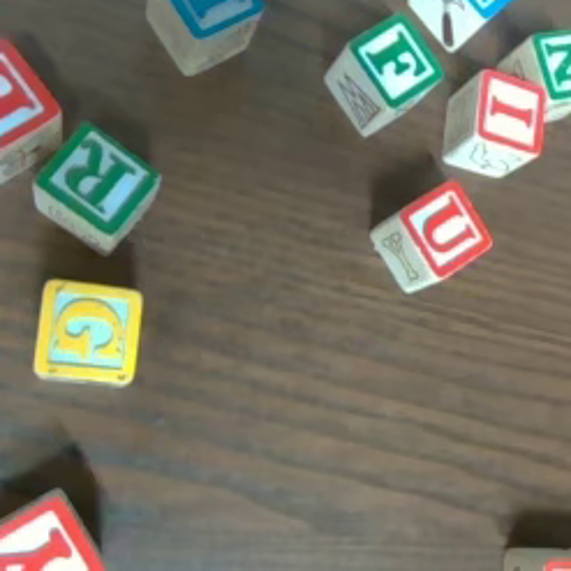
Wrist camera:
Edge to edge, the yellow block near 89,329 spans 29 millimeters.
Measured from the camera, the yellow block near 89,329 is 236 millimeters away.
